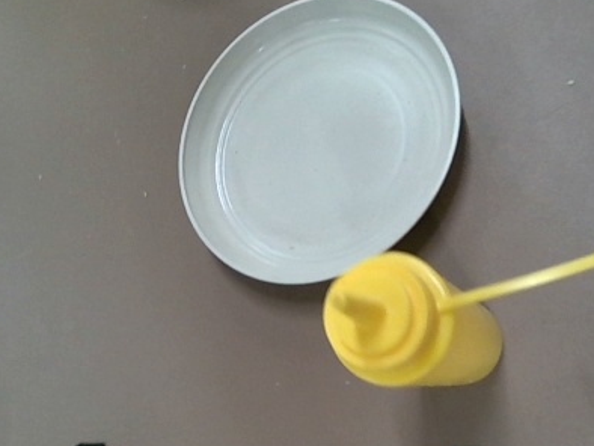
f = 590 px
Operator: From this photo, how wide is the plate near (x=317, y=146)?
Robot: Around 19.7 cm, I'd say.
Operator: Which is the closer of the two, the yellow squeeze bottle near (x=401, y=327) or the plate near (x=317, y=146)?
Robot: The yellow squeeze bottle is nearer.
